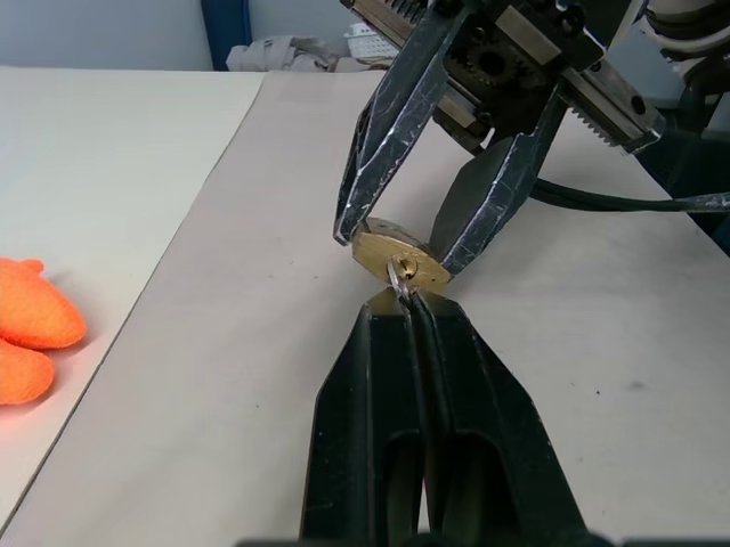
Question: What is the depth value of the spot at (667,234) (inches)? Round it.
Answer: roughly 12in

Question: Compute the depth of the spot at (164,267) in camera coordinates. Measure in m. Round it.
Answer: roughly 0.29m

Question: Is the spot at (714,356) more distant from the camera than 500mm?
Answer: no

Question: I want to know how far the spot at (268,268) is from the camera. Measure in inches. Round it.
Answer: roughly 11in

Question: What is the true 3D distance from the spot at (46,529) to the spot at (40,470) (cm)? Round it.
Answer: roughly 3cm

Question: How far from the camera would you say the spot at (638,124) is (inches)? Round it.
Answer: roughly 6in

